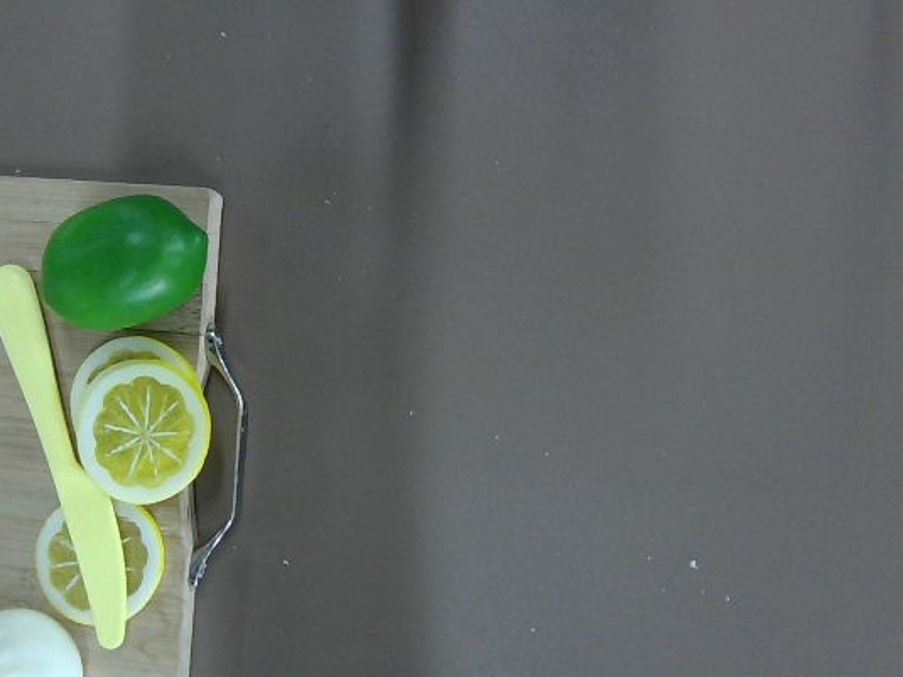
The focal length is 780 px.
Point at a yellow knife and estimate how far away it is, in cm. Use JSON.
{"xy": [12, 291], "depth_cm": 34.6}
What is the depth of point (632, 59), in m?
0.340
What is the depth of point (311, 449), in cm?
35.3
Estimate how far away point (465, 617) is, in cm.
34.4
